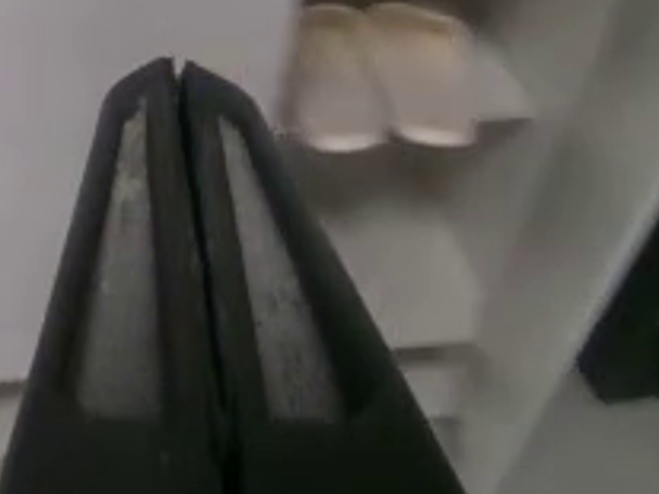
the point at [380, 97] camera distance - 86.7 cm
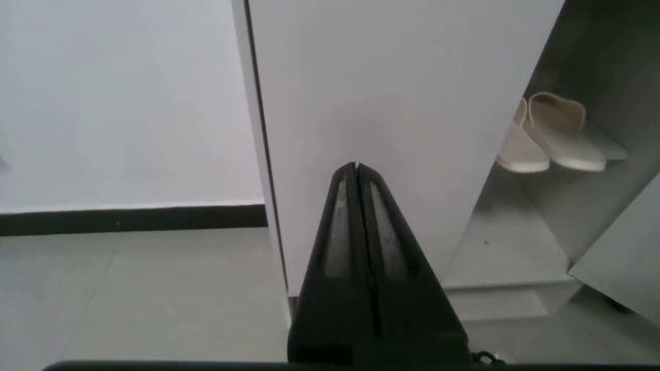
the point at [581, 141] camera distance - 46.0 cm
